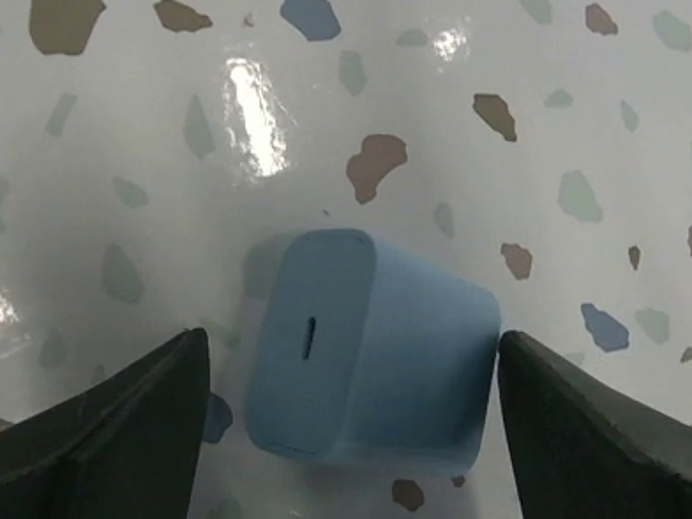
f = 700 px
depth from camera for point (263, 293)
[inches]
6.3 in.
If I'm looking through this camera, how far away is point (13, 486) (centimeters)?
6.8 cm.
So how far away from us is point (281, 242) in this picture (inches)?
6.4 in.
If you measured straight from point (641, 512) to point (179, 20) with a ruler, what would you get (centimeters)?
14.4 cm.
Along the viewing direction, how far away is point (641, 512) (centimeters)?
7.4 cm.
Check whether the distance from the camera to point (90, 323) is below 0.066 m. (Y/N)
N.
